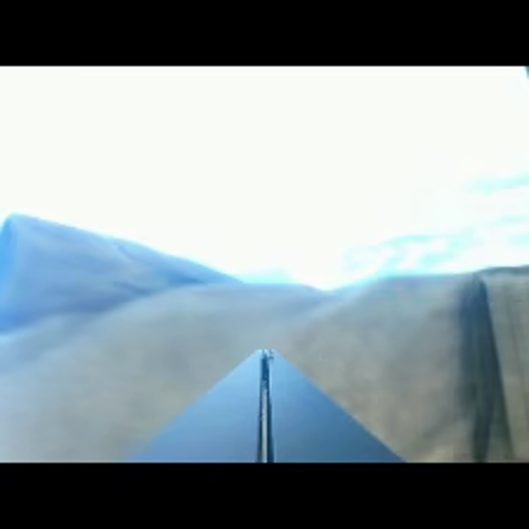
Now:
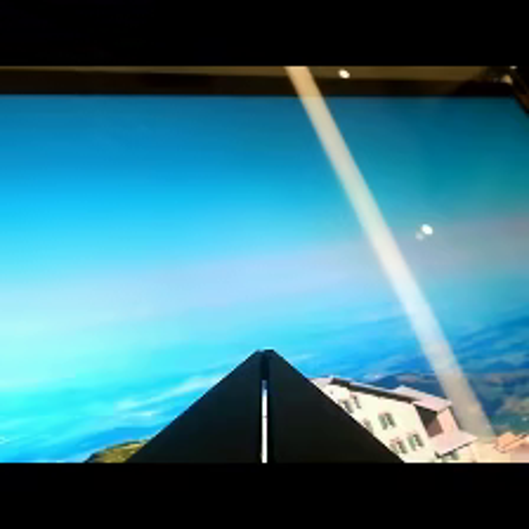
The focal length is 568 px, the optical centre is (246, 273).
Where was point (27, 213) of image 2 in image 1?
out of view
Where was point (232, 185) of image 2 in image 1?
out of view
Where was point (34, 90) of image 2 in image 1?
out of view
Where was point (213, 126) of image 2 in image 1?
out of view
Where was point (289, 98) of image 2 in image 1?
out of view
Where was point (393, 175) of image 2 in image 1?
out of view
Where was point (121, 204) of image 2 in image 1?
out of view
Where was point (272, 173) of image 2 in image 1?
out of view
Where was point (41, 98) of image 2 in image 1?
out of view
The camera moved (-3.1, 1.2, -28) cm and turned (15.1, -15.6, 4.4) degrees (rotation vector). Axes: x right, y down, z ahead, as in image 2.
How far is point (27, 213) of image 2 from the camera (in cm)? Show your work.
Match in image 1: out of view, so can't triangulate
Depth ≈ 65.8 cm
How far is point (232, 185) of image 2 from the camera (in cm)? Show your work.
Match in image 1: out of view, so can't triangulate
Depth ≈ 77.2 cm
